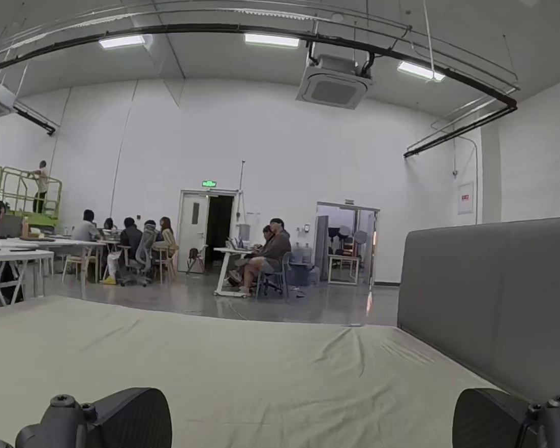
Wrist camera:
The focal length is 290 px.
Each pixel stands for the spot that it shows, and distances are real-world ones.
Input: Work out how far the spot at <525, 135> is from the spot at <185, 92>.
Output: approximately 29.7 ft
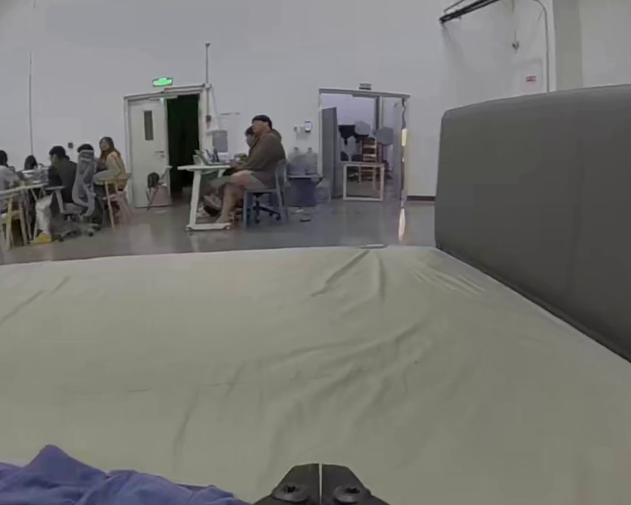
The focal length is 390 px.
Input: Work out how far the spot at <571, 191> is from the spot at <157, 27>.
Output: approximately 24.0 ft
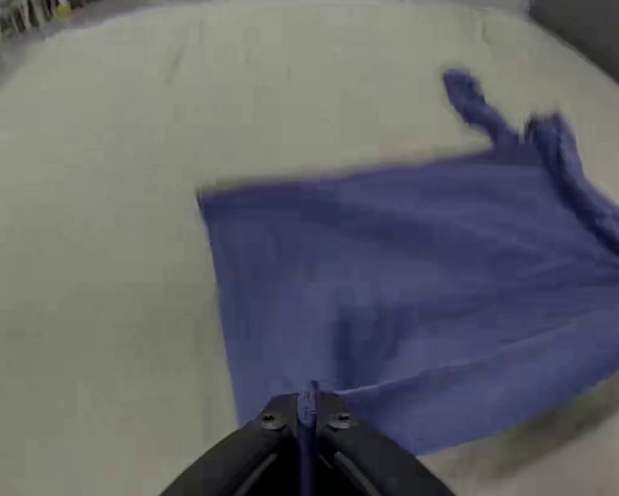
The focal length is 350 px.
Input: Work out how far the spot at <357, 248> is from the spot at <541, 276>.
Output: approximately 0.6 ft
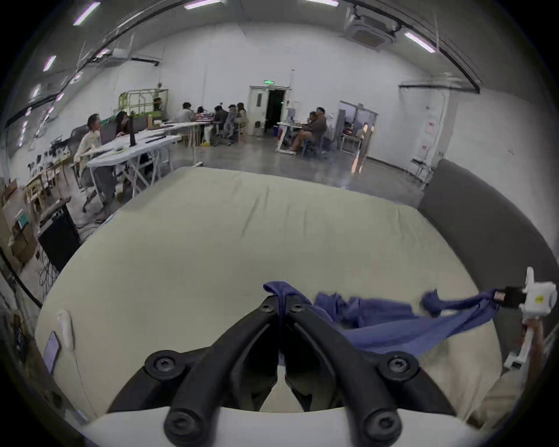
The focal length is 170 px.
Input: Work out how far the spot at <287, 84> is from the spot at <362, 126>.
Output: approximately 11.0 ft
